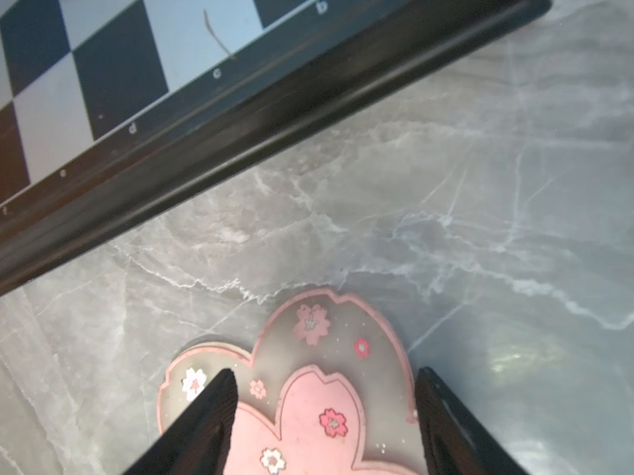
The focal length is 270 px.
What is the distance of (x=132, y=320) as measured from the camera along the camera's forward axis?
140mm

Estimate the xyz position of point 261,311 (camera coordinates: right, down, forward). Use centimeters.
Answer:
(-2.4, 3.0, 11.8)

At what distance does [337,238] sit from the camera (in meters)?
0.108

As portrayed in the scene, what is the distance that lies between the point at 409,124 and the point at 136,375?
0.169 m

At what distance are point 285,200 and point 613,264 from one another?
0.114 metres

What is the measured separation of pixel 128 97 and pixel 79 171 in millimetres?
32

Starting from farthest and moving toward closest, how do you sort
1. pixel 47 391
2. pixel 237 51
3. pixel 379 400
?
pixel 47 391 → pixel 379 400 → pixel 237 51

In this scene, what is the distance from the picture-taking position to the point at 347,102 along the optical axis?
104mm

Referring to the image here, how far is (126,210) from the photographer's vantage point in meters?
0.132

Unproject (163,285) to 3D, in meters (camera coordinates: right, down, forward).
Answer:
(-0.075, 0.022, 0.134)

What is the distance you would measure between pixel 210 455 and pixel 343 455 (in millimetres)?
51

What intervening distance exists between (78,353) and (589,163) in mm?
243

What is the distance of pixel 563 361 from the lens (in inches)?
3.34

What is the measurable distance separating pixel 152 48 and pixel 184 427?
108 mm

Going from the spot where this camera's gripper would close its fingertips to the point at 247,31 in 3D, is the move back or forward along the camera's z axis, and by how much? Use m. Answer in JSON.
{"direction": "back", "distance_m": 0.017}

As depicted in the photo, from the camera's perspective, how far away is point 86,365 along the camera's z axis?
0.491 ft

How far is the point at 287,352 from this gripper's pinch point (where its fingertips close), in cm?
2.3

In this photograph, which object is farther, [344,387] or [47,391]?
[47,391]

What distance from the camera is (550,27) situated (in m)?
0.086

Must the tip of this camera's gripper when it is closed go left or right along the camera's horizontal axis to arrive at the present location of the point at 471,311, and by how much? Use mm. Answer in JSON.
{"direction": "right", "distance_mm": 53}

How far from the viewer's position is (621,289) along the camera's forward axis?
80 mm

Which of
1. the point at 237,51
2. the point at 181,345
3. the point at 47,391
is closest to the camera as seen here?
the point at 237,51

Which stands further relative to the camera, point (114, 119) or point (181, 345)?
point (181, 345)

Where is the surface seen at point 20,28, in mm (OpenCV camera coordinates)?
(-121, -80, 110)

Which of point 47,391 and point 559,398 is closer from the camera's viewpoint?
point 559,398

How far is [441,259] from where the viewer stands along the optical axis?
96mm

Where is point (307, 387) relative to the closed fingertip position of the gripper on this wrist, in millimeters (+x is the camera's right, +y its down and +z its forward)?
(-5, 9, 14)
